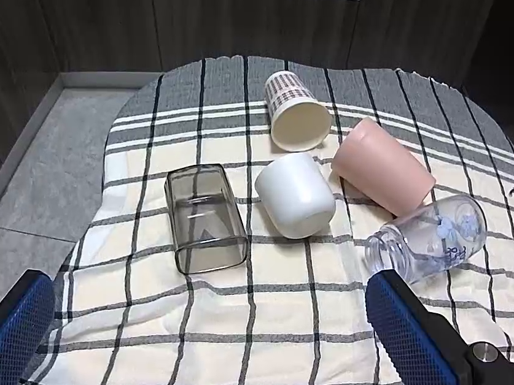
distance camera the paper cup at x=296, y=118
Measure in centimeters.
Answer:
41.9 centimeters
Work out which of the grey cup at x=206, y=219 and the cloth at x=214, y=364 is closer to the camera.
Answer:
the cloth
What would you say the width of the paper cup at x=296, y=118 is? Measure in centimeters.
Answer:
6.6 centimeters
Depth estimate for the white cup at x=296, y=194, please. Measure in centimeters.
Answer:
34.0 centimeters
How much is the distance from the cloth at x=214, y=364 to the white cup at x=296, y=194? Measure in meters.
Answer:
0.169 meters
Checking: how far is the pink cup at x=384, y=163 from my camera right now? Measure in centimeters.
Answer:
35.9 centimeters
